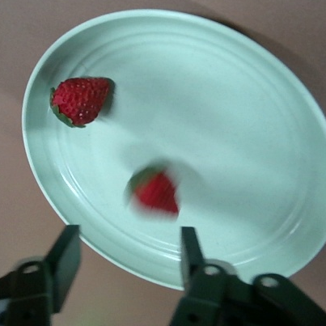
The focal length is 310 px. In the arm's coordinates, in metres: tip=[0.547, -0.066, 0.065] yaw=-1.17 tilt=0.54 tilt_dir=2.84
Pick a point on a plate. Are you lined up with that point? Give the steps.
Plate: at (307, 123)
Where the gripper would land: (161, 193)
Gap right in the image ≈ 0.076 m
Gap up in the image ≈ 0.064 m
Image right, in the arm's axes = (cos(yaw), sin(yaw)) = (cos(-1.17), sin(-1.17)) = (0.390, -0.921)
Image up, in the arm's axes = (-sin(yaw), cos(yaw)) = (0.921, 0.390)
Move = gap right × image right + gap up × image up = 0.076 × (0.390, -0.921) + 0.064 × (0.921, 0.390) = (0.089, -0.045) m
Target = tip + move = (0.547, -0.066) + (0.089, -0.045) = (0.636, -0.111) m
Distance to move = √(0.089² + (-0.045)²) = 0.100 m
Lined up (within 0.02 m)? 0.100 ≥ 0.02, so no
